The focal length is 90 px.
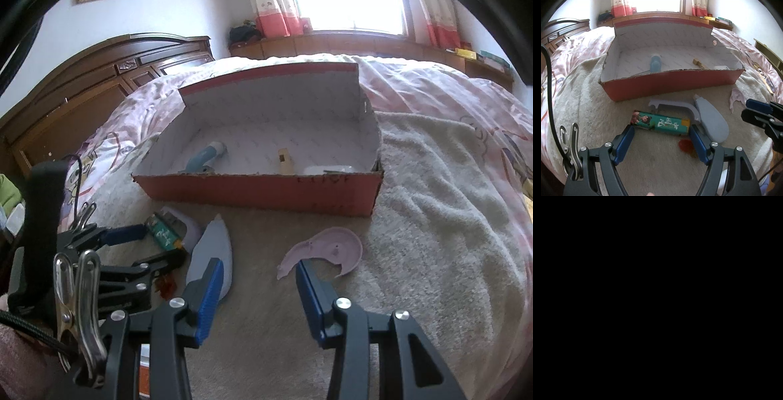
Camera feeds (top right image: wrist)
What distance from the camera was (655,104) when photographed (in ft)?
0.40

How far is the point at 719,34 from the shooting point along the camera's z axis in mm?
405

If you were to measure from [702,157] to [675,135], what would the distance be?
54 millimetres

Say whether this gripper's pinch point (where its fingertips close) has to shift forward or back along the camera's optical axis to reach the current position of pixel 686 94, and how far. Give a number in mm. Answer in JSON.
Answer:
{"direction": "forward", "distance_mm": 22}

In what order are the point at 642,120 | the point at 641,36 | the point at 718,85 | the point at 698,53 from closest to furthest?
the point at 642,120
the point at 718,85
the point at 641,36
the point at 698,53

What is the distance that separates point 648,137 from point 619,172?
0.07 meters

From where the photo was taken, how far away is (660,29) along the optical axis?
18.4 centimetres

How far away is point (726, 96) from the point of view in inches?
6.16

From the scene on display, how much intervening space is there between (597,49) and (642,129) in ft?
1.16

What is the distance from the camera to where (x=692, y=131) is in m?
0.10

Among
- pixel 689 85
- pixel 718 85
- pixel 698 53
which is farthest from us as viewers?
pixel 698 53

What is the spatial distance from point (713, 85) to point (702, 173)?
15.6cm

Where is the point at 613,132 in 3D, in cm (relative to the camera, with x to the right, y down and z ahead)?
(-7.0, 4.5, 11.5)

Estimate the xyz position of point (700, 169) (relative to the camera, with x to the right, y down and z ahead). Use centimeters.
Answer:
(5.2, 9.3, 9.4)

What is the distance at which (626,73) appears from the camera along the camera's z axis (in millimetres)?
169

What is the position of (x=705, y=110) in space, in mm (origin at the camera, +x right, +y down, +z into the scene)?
(64, 13, 126)

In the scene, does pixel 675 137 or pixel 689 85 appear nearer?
pixel 675 137

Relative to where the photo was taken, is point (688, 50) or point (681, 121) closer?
point (681, 121)

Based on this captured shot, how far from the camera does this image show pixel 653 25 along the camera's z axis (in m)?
0.17

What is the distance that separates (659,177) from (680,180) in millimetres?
27

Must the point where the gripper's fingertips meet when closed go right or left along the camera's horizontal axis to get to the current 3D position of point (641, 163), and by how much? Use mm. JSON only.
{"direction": "left", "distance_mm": 26}

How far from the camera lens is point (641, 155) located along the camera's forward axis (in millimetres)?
104

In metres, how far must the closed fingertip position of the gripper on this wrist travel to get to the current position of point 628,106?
0.06

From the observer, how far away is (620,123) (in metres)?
0.12

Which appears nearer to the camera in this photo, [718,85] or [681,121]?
[681,121]

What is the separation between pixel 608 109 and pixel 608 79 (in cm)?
4.8

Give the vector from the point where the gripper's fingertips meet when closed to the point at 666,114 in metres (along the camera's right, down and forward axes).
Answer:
(0.007, -0.016, 0.002)
